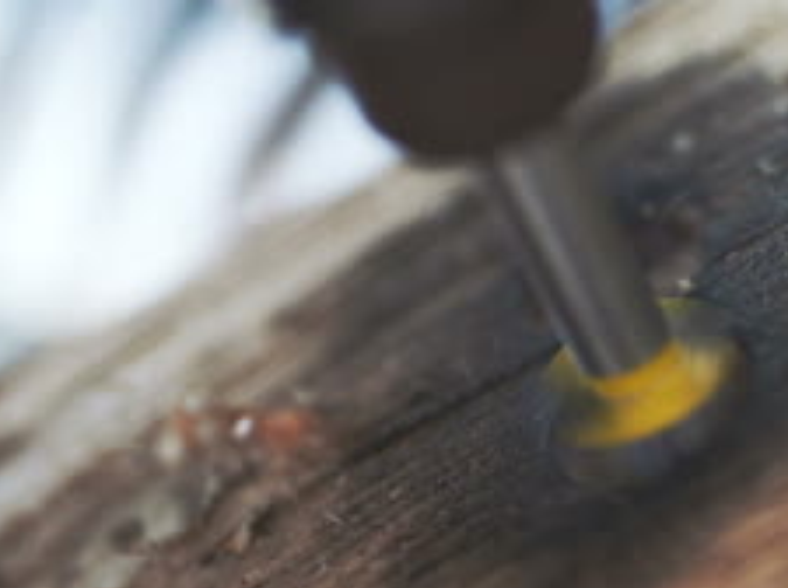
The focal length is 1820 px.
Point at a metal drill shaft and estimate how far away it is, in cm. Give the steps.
Pixel: (576, 257)
Opposite edges: (516, 145), (635, 365)
Span in the image = √((635 − 516)² + (365 − 145)²) = 250 px
True span ≈ 2.0 cm
Depth = focal length × true span / span in the image = 1820 × 2.0 / 250 = 14.6 cm
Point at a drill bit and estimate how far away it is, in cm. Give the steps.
Pixel: (611, 327)
Opposite edges: (523, 145), (674, 467)
Span in the image = √((674 − 523)² + (467 − 145)²) = 356 px
True span ≈ 2.9 cm
Depth = focal length × true span / span in the image = 1820 × 2.9 / 356 = 14.8 cm
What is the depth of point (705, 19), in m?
0.194
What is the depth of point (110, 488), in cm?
18.4
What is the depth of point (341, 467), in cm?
16.7
